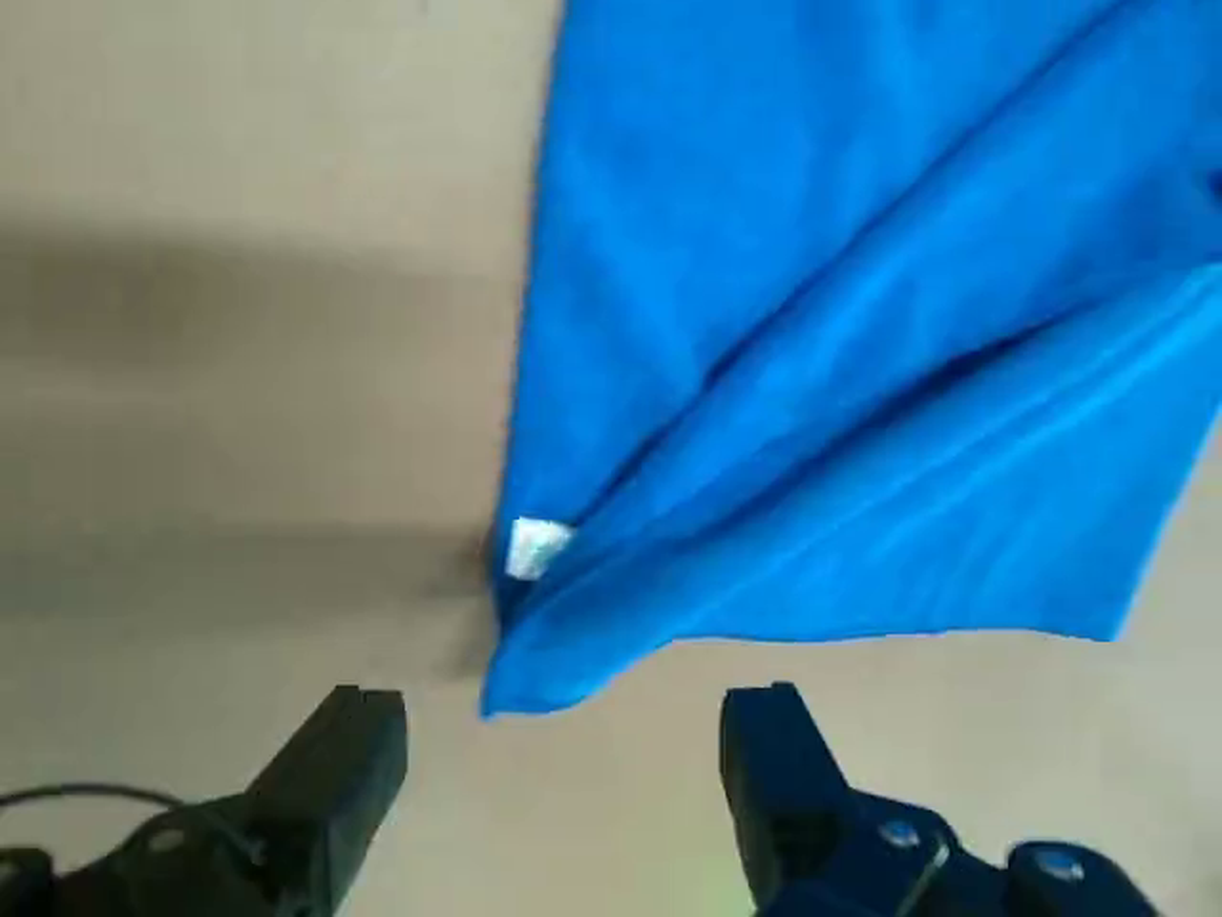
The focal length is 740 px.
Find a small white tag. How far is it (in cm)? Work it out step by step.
Position in the image: (537, 547)
Edge pixels: (506, 544), (559, 555)
Size in pixels = √((559 - 506)² + (555 - 544)²) = 54 px
Real size ≈ 1.9 cm
Depth = focal length × real size / size in pixels = 740 × 1.9 / 54 = 26.0 cm
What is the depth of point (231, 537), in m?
0.230
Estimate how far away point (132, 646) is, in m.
0.233
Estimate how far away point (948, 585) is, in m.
0.352
